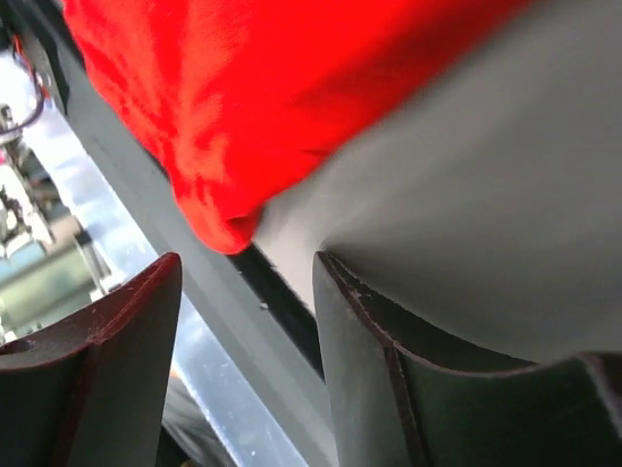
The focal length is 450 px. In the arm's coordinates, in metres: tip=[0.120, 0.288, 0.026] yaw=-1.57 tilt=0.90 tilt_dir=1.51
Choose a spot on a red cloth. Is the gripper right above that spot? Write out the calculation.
Red cloth: at (244, 46)
Going straight down, the gripper lands at: (292, 229)
Gap right in the picture ≈ -0.009 m
Gap up in the picture ≈ 0.070 m
Picture right, in the arm's axes = (cos(yaw), sin(yaw)) = (cos(-1.57), sin(-1.57)) = (0.001, -1.000)
Picture up, in the arm's axes = (-sin(yaw), cos(yaw)) = (1.000, 0.001)
Move = gap right · picture right + gap up · picture up = -0.009 · (0.001, -1.000) + 0.070 · (1.000, 0.001) = (0.070, 0.009) m
Target = tip + move = (0.120, 0.288) + (0.070, 0.009) = (0.190, 0.297) m
Distance to move = √(0.070² + 0.009²) = 0.071 m
Lined up (within 0.02 m)? 0.071 ≥ 0.02, so no
